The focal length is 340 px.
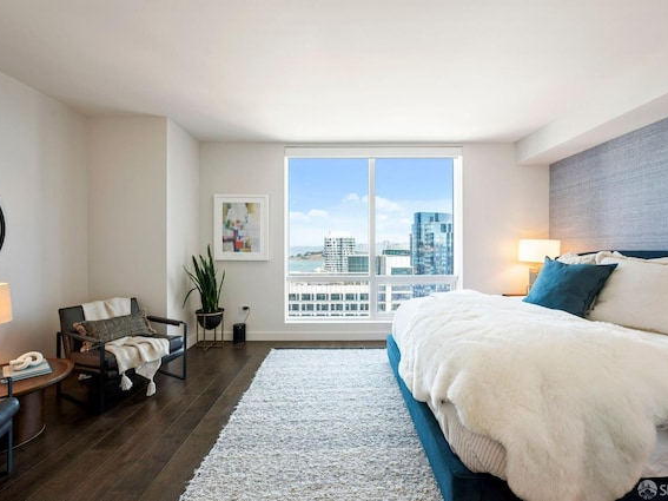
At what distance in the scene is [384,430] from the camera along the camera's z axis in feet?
7.18

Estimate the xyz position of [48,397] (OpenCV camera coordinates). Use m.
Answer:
(-2.34, 1.21, 2.83)

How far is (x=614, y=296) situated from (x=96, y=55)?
13.0 feet

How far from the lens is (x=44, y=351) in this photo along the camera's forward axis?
10.2 feet

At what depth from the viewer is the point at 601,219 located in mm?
3451

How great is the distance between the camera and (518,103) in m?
3.13

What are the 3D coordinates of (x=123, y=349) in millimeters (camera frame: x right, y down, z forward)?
(-1649, 774, 2684)

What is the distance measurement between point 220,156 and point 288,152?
0.89m

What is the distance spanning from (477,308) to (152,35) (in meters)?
2.76

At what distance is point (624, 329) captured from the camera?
181 centimetres

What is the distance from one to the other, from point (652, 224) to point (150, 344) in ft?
14.3

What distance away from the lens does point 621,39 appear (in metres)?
2.14

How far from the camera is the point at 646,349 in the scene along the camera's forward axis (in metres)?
1.45

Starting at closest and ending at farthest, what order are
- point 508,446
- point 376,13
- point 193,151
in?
1. point 508,446
2. point 376,13
3. point 193,151

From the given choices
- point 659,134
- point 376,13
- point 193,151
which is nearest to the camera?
point 376,13

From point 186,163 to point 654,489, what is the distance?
460cm

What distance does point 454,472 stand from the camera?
4.52 feet

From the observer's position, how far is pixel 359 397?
8.77 ft

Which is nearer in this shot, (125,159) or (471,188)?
(125,159)

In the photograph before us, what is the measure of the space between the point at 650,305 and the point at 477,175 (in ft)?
8.95

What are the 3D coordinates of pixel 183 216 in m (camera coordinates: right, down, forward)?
(-1.78, -0.41, 4.04)

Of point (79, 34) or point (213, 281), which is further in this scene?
point (213, 281)
